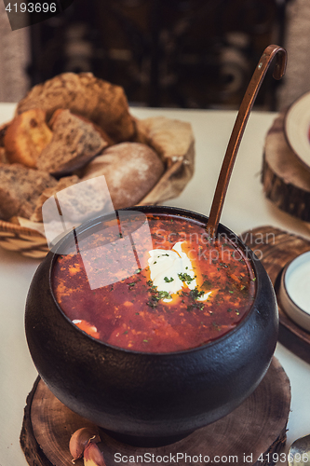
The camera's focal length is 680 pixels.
Given the pot rim and the crusty bread crust at [85, 102], return the one farther from the camera.
The crusty bread crust
Where along the depth axis is the rye bread slice at [70, 143], counting from the camera? No need to be exact.
0.88 m
Distance of the garlic clove at [82, 441] from the lens? No need to be exact.
0.59 m
The garlic clove at [82, 441] and point [195, 291]: distance? No need to be exact.
0.16 m
Estimate the real-world distance between point [106, 359] and point [286, 310]. No need to be exact.
0.25 m
Which is the more distant of point [286, 310] and point [195, 291]?
Point [286, 310]
More than 0.2 m between the camera and point [106, 359]? Reply YES or NO.
YES
Roughly how far is the rye bread slice at [70, 143] from the pot rim at [177, 212] in the actual scene? No need to be exact.
0.27 m
